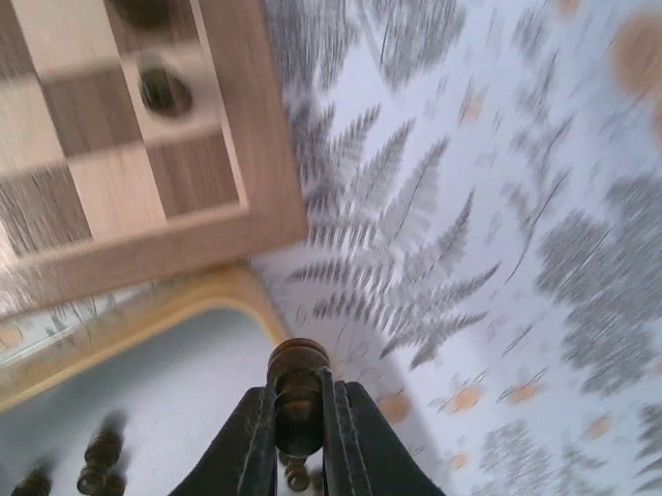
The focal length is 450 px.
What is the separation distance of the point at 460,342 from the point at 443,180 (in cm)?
8.9

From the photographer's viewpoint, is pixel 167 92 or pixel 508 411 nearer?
pixel 167 92

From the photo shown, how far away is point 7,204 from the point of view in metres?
0.16

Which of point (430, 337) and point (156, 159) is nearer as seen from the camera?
point (156, 159)

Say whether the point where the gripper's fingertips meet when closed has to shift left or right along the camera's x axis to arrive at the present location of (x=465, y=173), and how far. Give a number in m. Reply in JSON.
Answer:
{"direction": "right", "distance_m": 0.071}

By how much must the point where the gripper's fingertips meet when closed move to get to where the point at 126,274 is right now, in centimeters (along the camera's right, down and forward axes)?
(-7.8, -2.4, 7.9)

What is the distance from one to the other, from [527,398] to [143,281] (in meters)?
0.22

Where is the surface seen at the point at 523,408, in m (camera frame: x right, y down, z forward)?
(0.112, 0.094, 0.265)

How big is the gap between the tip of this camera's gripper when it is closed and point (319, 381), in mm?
6

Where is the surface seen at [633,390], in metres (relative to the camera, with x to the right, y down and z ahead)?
(0.182, 0.086, 0.280)

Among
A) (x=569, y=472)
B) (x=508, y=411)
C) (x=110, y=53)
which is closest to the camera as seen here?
(x=110, y=53)

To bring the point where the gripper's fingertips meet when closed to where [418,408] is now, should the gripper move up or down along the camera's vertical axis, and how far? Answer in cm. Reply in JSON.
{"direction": "down", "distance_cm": 5.5}

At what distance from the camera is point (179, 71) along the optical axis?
0.16m

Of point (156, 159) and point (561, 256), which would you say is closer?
point (156, 159)

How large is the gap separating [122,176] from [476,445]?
24.0 cm

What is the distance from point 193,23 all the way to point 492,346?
21.6 centimetres

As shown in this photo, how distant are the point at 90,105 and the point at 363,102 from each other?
4.52 inches

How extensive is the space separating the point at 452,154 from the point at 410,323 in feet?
0.29

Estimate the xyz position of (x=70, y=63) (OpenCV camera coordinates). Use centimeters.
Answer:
(-9.4, -6.7, 15.3)

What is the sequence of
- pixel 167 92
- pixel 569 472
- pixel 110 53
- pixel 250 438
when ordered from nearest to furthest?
pixel 250 438 → pixel 167 92 → pixel 110 53 → pixel 569 472

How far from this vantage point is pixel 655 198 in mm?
252

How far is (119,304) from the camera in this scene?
20.1cm

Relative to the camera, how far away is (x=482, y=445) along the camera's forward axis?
0.870 ft

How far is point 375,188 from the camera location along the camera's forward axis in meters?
0.22

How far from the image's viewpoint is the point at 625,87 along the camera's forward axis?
0.765ft

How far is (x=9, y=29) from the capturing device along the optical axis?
14.6 cm

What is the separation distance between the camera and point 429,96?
0.695 feet
